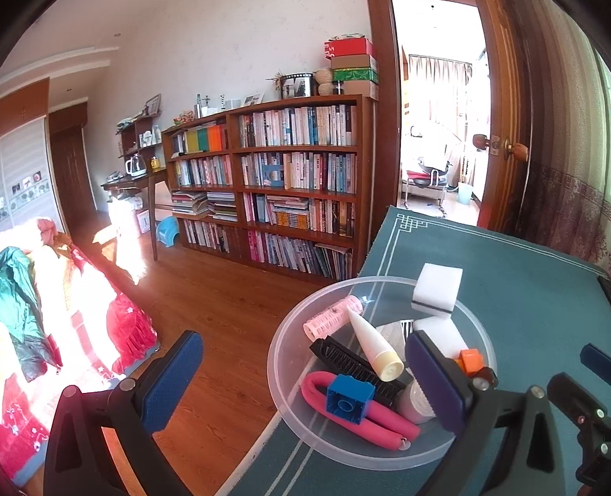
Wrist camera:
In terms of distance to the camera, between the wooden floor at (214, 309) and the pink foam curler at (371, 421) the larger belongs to the wooden floor.
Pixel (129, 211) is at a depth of 2.21 m.
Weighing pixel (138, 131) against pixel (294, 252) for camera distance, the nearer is pixel (294, 252).
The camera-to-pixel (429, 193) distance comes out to 2.87 m.
